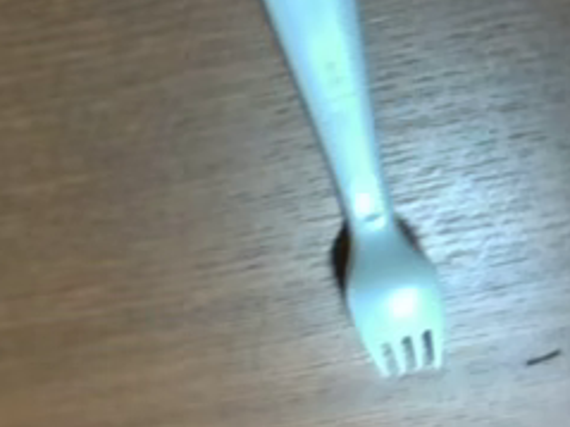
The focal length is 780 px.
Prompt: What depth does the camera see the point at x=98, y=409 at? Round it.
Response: 24 cm or so.

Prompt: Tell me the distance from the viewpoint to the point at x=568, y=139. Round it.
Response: 21 cm.

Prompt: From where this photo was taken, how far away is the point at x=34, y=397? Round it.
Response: Approximately 23 cm.

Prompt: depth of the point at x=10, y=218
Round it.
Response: 20 cm, roughly.

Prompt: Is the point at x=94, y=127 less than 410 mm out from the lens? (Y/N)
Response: Y.

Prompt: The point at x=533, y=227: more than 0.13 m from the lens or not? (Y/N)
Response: Y.

